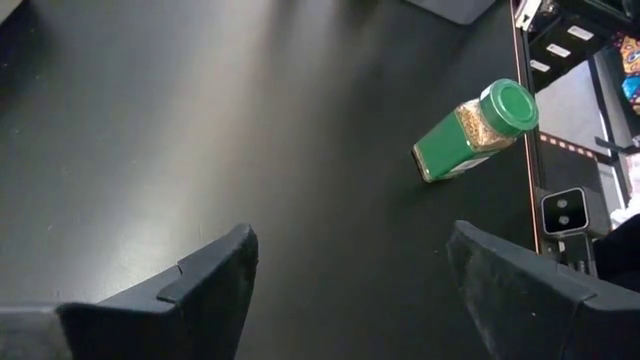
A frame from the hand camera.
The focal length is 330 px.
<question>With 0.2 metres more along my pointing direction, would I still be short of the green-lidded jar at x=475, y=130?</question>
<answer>nope</answer>
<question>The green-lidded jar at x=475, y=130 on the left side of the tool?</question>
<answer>nope</answer>
